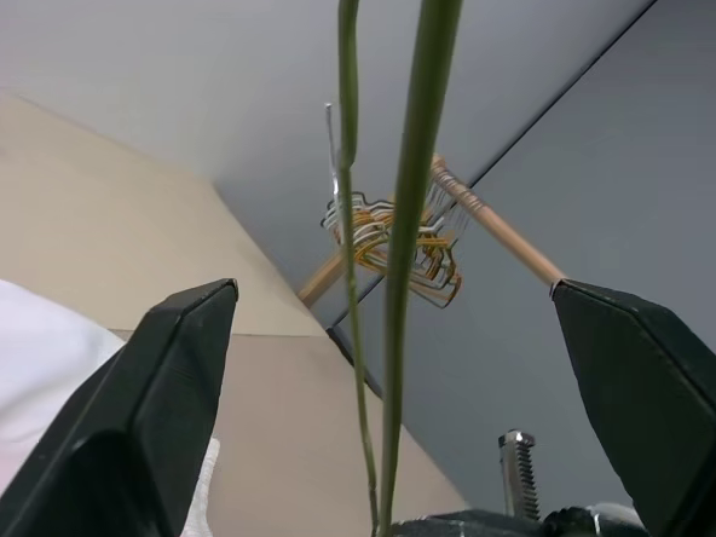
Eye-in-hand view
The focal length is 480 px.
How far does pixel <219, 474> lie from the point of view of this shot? 33.5 cm.
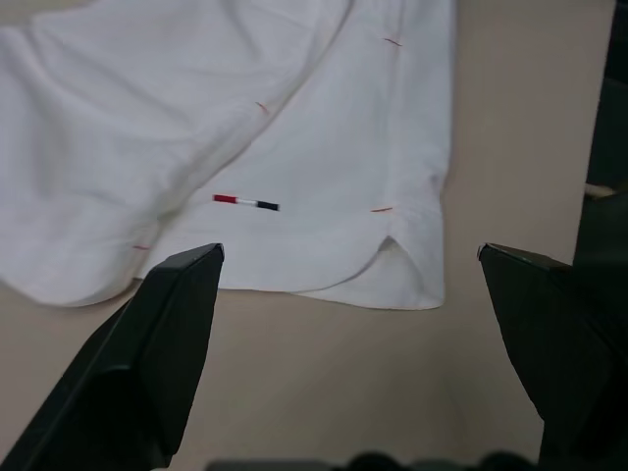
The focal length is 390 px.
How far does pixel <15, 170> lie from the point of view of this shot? 21.1 cm.
